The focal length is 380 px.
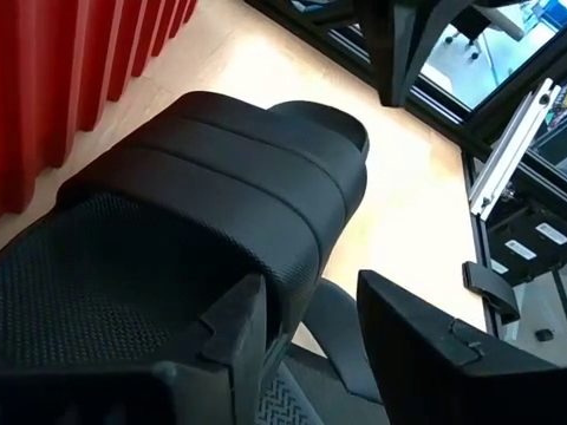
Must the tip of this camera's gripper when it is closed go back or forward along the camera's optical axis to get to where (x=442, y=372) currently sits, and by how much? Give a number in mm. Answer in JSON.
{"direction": "back", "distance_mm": 47}

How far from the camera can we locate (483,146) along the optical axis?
44.2 cm

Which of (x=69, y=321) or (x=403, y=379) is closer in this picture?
(x=403, y=379)

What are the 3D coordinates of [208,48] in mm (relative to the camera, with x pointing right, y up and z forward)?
(-64, 138, 322)

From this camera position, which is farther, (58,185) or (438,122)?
(438,122)

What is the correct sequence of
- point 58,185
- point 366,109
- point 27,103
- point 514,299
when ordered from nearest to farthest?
point 27,103
point 58,185
point 514,299
point 366,109

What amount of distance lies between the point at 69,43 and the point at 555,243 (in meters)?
0.580

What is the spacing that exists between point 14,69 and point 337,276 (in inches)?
7.63

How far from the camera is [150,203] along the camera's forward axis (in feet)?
0.396

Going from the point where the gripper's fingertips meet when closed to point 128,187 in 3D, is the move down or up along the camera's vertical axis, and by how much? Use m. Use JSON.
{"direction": "up", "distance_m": 0.029}

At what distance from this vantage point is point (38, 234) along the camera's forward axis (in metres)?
0.119

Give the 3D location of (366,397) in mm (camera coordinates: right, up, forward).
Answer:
(39, -86, 177)

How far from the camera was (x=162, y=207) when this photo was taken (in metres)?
0.119

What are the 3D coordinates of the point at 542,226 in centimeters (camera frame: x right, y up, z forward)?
(33.2, -1.8, 49.3)

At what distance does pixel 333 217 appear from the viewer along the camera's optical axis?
0.487ft

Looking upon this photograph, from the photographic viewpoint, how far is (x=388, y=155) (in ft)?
1.202

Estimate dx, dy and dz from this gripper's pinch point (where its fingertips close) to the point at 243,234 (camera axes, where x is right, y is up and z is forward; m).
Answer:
(-0.020, 0.014, 0.008)

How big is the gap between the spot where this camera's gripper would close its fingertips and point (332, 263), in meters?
0.143

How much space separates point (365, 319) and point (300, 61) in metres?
0.344

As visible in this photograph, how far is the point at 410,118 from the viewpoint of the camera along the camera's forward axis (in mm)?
438

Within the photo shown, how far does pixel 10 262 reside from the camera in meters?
0.111

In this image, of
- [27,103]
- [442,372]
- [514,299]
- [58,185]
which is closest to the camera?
[442,372]

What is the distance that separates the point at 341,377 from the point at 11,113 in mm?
171

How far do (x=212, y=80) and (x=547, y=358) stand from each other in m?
2.204

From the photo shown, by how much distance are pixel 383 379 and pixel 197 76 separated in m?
0.268

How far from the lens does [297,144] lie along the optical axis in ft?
0.519

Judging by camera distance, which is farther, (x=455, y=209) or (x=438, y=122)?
(x=438, y=122)
